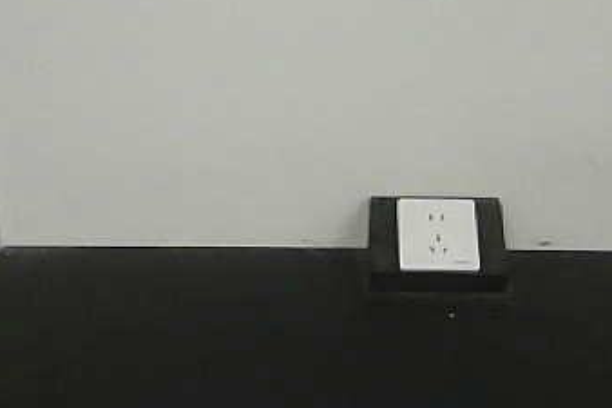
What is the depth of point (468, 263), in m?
0.935
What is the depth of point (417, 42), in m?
0.927
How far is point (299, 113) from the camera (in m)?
0.963
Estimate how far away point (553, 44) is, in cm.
92.2
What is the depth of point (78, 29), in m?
0.925
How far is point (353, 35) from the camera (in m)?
0.926
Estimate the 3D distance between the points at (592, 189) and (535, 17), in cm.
21.1
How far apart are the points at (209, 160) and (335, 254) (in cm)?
18.0
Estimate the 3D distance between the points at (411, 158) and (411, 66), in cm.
10.7
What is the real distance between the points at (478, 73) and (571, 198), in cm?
18.2
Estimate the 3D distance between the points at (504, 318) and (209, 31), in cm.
42.4
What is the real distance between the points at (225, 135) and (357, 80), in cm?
15.6
